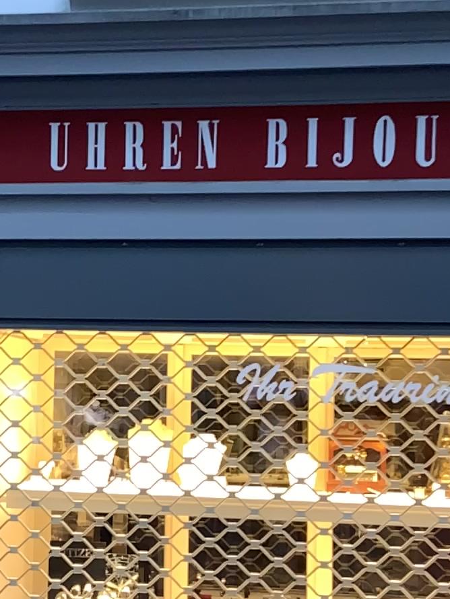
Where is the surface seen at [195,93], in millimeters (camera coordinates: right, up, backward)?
(-109, 737, -3927)

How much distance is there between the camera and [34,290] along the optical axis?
4004 mm

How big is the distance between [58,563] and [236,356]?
1052mm

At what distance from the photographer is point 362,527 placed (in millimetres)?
3972

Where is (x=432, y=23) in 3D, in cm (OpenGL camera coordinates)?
(69, 92, -374)

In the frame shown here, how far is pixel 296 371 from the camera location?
398 centimetres

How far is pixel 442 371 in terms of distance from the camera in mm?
3980

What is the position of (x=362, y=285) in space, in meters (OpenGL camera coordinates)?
(0.49, 0.05, -3.93)

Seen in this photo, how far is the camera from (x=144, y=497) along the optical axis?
400 centimetres

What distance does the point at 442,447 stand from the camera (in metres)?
4.02

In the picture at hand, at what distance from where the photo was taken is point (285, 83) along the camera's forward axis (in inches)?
153

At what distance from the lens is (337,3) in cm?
379

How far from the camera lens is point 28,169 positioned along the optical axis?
3.98 m
